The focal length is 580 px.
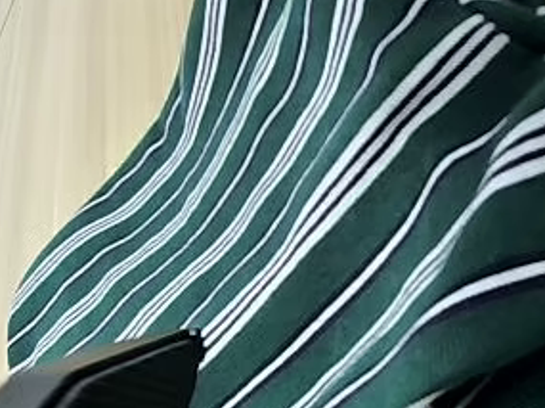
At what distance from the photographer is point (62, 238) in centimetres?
31.2

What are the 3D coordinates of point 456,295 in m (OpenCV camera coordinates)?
(0.030, 0.015, 0.090)

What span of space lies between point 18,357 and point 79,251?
6.5 cm

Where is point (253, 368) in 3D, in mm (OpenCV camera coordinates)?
(-5, 42, 150)

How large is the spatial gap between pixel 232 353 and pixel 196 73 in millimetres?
110

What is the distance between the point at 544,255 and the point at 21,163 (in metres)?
0.429

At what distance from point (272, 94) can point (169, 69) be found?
0.399ft

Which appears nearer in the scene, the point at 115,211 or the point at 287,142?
the point at 287,142

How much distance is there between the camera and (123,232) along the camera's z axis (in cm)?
26.5

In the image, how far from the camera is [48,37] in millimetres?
489

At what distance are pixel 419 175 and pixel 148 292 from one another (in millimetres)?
140

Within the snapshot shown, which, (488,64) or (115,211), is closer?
(488,64)

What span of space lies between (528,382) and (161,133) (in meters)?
0.204

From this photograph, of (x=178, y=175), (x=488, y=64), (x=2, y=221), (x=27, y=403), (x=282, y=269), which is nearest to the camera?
(x=27, y=403)

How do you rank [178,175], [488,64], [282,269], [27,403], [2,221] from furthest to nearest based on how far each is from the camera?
[2,221] → [178,175] → [282,269] → [488,64] → [27,403]

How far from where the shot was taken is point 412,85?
11.9 centimetres

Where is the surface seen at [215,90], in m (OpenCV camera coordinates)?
(-0.018, -0.038, 0.217)

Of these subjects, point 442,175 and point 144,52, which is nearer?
point 442,175

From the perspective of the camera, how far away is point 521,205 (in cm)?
8.5

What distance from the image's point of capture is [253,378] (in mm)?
149

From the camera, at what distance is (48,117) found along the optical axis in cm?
43.6

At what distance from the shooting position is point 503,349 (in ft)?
0.280

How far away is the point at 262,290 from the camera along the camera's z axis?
0.512ft
